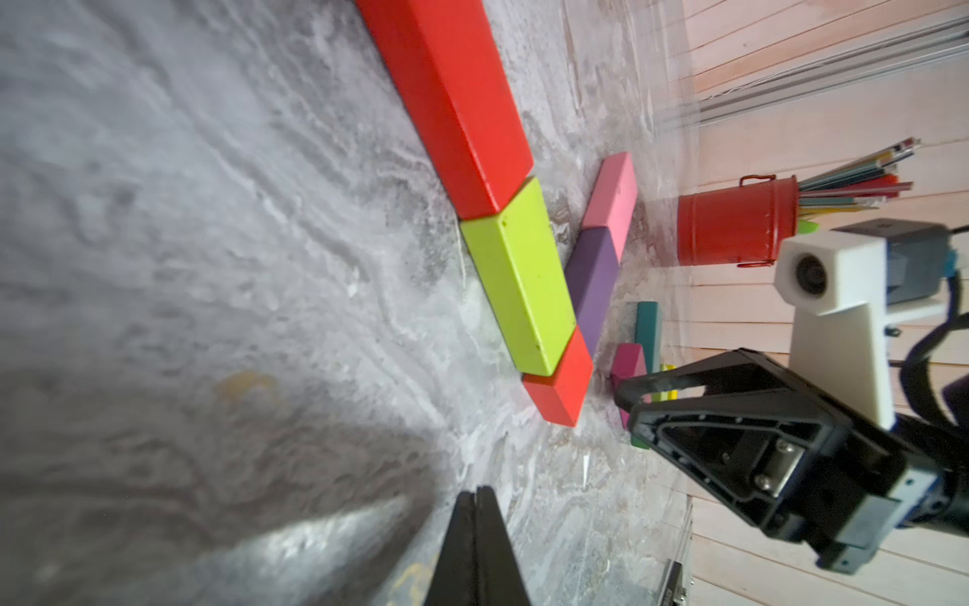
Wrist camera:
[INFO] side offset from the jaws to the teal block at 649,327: Right: 13.9 cm
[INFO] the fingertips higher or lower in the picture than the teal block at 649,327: Lower
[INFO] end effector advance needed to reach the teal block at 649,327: 17.3 cm
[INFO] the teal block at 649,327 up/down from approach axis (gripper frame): Down: 4.6 cm
